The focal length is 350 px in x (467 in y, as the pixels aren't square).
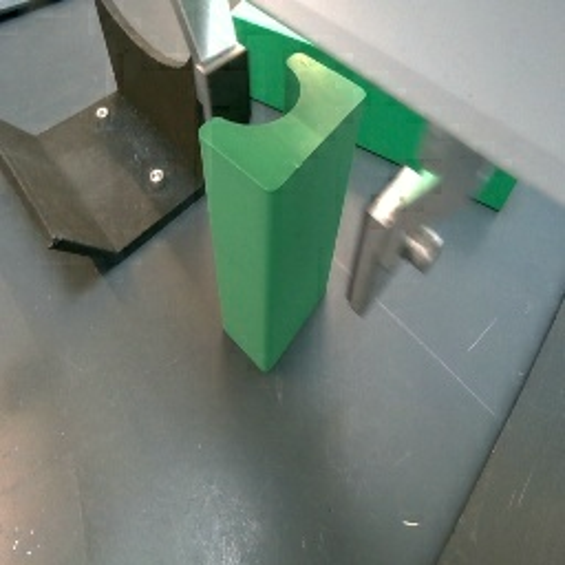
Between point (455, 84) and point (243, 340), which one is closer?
point (455, 84)

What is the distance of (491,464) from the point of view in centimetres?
16.0

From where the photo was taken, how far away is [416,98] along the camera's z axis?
7.2 centimetres

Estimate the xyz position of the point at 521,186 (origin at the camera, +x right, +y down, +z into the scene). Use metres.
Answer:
(0.190, -0.056, 0.264)

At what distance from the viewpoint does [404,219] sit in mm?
104

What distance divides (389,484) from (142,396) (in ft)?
0.422

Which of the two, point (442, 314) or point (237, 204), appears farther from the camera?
point (442, 314)

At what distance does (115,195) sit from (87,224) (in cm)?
3.0

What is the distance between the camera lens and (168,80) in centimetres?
21.7

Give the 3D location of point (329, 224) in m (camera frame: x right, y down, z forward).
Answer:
(0.025, -0.021, 0.162)

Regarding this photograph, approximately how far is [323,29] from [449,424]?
162 millimetres

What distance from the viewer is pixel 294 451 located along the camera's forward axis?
0.558 feet

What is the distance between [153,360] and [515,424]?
0.615ft

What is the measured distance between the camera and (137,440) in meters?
0.170

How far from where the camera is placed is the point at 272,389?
0.604 ft

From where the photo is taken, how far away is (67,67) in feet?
1.033

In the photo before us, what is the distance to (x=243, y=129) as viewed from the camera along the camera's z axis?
0.394 feet

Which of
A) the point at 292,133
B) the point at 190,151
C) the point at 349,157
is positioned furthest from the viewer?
the point at 190,151

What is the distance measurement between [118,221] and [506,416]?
0.803ft

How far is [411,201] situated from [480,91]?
3.8cm

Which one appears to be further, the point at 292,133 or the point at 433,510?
the point at 433,510

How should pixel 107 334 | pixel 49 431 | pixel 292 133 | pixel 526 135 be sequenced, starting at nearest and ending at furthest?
1. pixel 526 135
2. pixel 292 133
3. pixel 49 431
4. pixel 107 334

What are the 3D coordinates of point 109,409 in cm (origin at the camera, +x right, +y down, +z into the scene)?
(-8.6, 4.9, 17.6)
